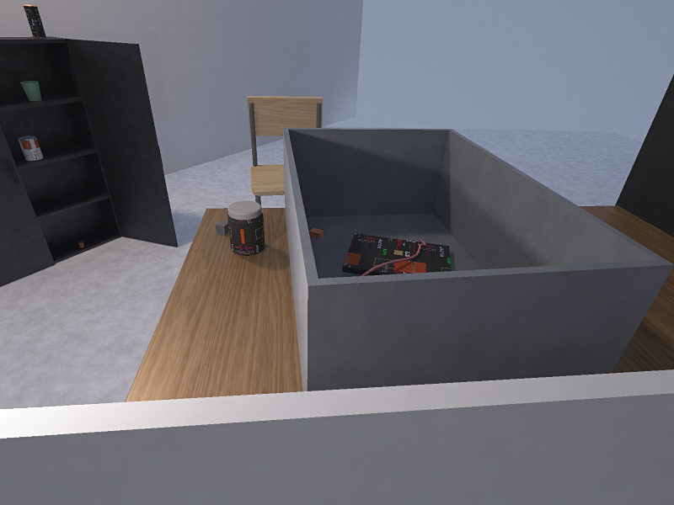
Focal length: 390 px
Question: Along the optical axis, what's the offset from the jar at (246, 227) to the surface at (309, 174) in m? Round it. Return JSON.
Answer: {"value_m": 0.15}

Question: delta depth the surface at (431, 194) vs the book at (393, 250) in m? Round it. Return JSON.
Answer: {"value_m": 0.17}

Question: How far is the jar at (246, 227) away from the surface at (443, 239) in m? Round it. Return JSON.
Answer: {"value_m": 0.45}

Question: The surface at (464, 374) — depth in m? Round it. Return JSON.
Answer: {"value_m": 0.47}

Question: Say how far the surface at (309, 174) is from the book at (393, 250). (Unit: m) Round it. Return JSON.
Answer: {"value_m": 0.27}

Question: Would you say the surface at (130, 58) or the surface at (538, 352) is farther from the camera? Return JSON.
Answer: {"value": "surface at (130, 58)"}

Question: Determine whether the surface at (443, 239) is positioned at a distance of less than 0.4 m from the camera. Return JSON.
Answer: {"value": false}

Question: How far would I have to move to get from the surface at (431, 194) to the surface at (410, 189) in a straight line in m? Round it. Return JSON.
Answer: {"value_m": 0.06}

